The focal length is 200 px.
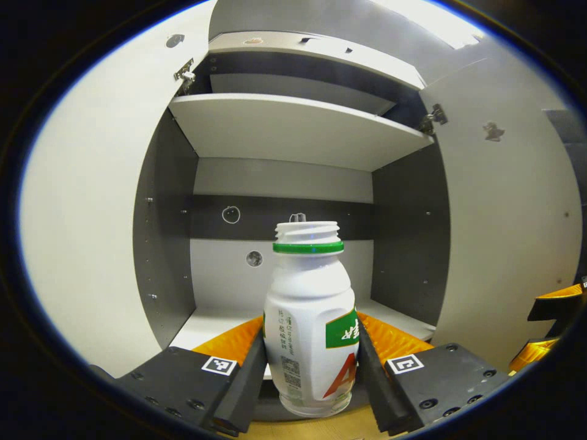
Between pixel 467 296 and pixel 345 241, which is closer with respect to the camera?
pixel 467 296

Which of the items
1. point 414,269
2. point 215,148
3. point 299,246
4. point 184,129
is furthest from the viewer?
point 215,148

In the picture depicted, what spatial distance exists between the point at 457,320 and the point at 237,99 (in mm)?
566

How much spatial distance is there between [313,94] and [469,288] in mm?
591

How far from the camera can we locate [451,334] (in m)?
0.210

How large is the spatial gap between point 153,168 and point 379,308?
610 millimetres

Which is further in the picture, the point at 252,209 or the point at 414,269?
the point at 252,209

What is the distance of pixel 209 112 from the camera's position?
0.270m

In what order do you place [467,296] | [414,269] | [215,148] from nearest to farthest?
[467,296] → [414,269] → [215,148]

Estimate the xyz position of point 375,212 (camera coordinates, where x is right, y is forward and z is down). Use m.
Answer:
(0.240, 0.541, -0.027)

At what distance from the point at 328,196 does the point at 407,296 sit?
36.2 cm

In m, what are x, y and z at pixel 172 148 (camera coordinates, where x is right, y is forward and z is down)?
(-0.222, 0.282, -0.146)

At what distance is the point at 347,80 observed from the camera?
33.4 cm

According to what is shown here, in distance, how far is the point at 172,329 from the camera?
0.255 meters

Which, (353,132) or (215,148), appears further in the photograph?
(215,148)

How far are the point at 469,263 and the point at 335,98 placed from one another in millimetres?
524

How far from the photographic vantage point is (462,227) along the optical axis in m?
0.244

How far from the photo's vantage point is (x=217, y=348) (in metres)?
0.085

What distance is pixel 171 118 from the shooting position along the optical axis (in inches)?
9.48

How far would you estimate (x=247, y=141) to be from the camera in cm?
39.5

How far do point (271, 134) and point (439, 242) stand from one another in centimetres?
41.8

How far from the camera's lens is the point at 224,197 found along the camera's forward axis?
1.540ft

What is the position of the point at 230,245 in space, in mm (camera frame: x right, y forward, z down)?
(-156, 465, 70)
